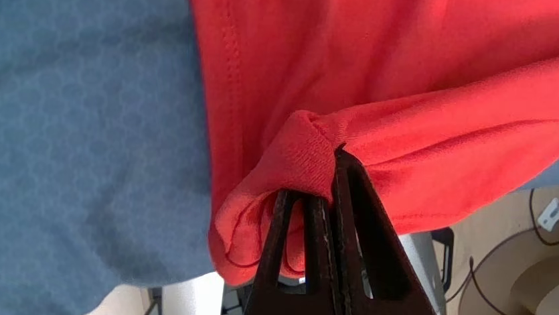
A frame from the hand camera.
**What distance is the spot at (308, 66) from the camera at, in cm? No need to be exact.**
The spot at (308, 66) sits about 15 centimetres away.

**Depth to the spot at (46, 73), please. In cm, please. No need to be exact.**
That's 14 centimetres.

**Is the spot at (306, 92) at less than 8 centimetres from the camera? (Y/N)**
N

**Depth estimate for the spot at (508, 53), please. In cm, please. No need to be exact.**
Roughly 18 centimetres from the viewpoint.

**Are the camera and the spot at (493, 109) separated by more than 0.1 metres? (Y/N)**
Y

